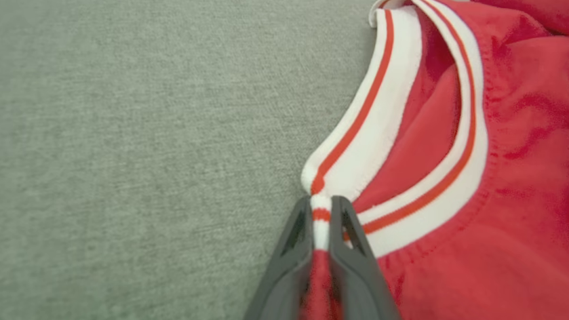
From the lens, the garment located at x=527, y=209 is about 0.102 metres away.
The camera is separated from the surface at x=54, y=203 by 0.090 metres.
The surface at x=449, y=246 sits 0.091 metres from the camera.
